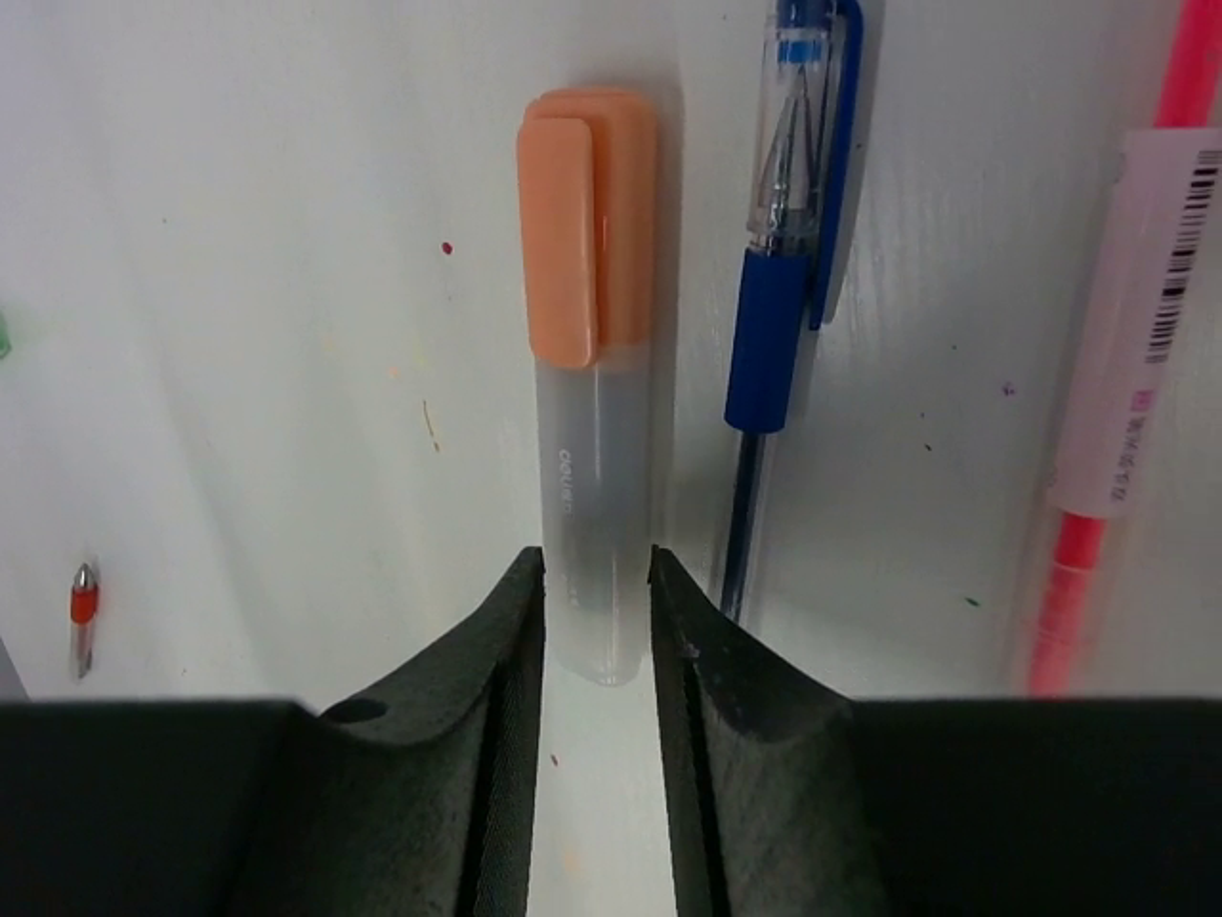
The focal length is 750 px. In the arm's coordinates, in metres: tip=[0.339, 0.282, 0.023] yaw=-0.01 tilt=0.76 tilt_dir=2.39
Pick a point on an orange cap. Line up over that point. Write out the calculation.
Orange cap: pixel (587, 142)
Going straight down, the gripper lands at: (610, 555)
Offset right in the image ≈ 0.002 m
Offset up in the image ≈ 0.078 m
Image right, in the arm's axes = (cos(yaw), sin(yaw)) = (cos(-0.01), sin(-0.01)) = (1.000, -0.010)
Image up, in the arm's axes = (-sin(yaw), cos(yaw)) = (0.010, 1.000)
Move = offset right · image right + offset up · image up = 0.002 · (1.000, -0.010) + 0.078 · (0.010, 1.000) = (0.003, 0.078) m
Target = tip + move = (0.339, 0.282) + (0.003, 0.078) = (0.342, 0.360) m
Length of the move = √(0.003² + 0.078²) = 0.078 m
Lined up before the move (within 0.02 m)? 0.078 ≥ 0.02, so no
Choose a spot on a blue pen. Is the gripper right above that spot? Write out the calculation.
Blue pen: pixel (812, 48)
Going straight down, the gripper lands at: (610, 555)
Offset right in the image ≈ 0.034 m
Offset up in the image ≈ 0.089 m
Image right, in the arm's axes = (cos(yaw), sin(yaw)) = (cos(-0.01), sin(-0.01)) = (1.000, -0.010)
Image up, in the arm's axes = (-sin(yaw), cos(yaw)) = (0.010, 1.000)
Move = offset right · image right + offset up · image up = 0.034 · (1.000, -0.010) + 0.089 · (0.010, 1.000) = (0.035, 0.089) m
Target = tip + move = (0.339, 0.282) + (0.035, 0.089) = (0.374, 0.371) m
Length of the move = √(0.035² + 0.089²) = 0.096 m
Lined up (within 0.02 m)? 0.096 ≥ 0.02, so no
